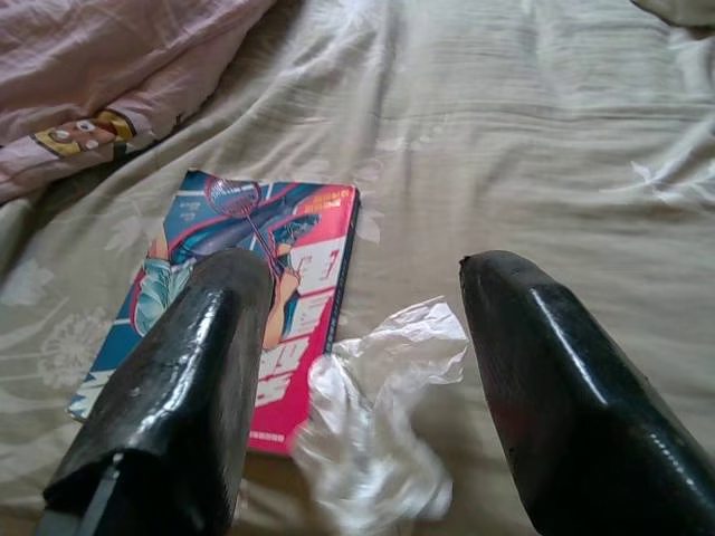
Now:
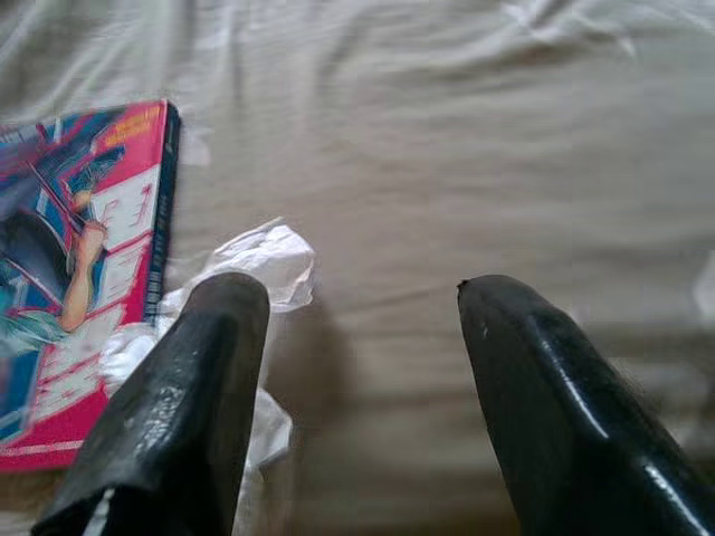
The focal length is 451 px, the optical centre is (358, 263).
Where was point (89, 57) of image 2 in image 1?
[296, 138]
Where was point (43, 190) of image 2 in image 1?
[255, 236]
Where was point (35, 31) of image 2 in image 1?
[260, 112]
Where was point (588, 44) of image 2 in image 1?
[703, 212]
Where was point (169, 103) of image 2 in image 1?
[356, 189]
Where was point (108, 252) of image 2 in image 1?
[300, 295]
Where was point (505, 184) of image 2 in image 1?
[620, 313]
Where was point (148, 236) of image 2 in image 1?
[332, 290]
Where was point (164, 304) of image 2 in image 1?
[342, 346]
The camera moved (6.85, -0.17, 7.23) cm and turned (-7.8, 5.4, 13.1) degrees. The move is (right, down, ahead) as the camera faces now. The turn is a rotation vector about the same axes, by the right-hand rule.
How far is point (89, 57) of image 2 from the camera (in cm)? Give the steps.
In image 1: (296, 138)
Lens distortion: small
Without the rotation = (296, 138) rotated by (7.8, -5.4, -13.1) degrees = (212, 90)
Parallax in x = 212 - 89 = 123 px
Pixels from centre = 212 - 358 = -146 px
Depth = (focal length * move right - pixels from centre * move ahead) / parallax = (451 * 6.85 - (-146) * 7.23) / 123 = (3089.35 - (-1055.58)) / 123 = 4144.93 / 123 = 33.7 cm
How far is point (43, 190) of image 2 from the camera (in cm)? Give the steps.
In image 1: (255, 236)
Lens distortion: small
Without the rotation = (255, 236) rotated by (7.8, -5.4, -13.1) degrees = (197, 203)
Parallax in x = 197 - 43 = 154 px
Pixels from centre = 197 - 358 = -161 px
Depth = (focal length * move right - pixels from centre * move ahead) / parallax = (451 * 6.85 - (-161) * 7.23) / 154 = (3089.35 - (-1164.03)) / 154 = 4253.38 / 154 = 27.6 cm
